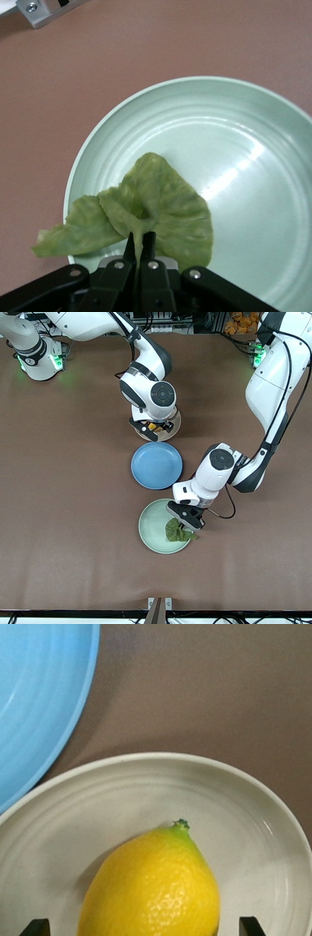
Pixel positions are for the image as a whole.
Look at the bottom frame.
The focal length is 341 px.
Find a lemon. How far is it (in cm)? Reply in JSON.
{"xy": [149, 919], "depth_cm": 13.1}
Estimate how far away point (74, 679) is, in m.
0.136
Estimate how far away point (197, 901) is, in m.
0.137
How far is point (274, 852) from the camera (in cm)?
18.9
